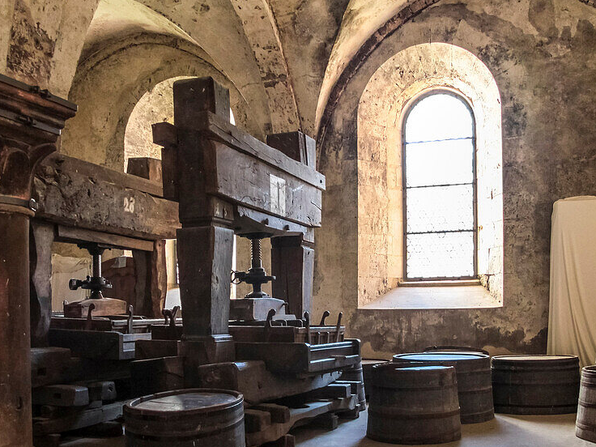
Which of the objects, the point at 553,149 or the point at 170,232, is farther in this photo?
the point at 553,149

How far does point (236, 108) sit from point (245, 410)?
723 centimetres

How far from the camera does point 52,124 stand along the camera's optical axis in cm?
482

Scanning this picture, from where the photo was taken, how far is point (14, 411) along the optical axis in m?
4.40

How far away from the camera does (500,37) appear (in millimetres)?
10125

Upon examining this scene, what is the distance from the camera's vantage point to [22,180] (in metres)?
4.64

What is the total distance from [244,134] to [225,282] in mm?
1224

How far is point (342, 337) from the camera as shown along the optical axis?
706 cm

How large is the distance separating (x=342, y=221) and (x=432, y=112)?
7.71 feet

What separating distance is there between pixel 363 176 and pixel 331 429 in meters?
5.21

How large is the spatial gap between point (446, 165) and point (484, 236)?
1.35m

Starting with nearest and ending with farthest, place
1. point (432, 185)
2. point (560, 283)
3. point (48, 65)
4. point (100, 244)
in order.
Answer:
point (48, 65), point (100, 244), point (560, 283), point (432, 185)

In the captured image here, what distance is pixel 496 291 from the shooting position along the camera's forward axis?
10065 mm

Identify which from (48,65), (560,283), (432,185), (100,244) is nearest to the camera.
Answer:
(48,65)

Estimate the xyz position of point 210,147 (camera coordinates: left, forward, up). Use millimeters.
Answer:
(649, 5175, 564)

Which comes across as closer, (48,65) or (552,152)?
(48,65)

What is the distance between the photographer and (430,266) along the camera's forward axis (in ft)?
36.4

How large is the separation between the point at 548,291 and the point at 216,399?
6646mm

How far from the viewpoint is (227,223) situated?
5459 millimetres

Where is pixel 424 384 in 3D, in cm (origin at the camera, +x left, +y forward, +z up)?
(-97, 551, -124)

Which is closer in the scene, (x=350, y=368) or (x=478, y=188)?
(x=350, y=368)

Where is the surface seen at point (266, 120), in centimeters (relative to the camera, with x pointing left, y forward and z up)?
(47, 1028, 152)

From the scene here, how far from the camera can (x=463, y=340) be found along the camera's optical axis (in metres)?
9.91
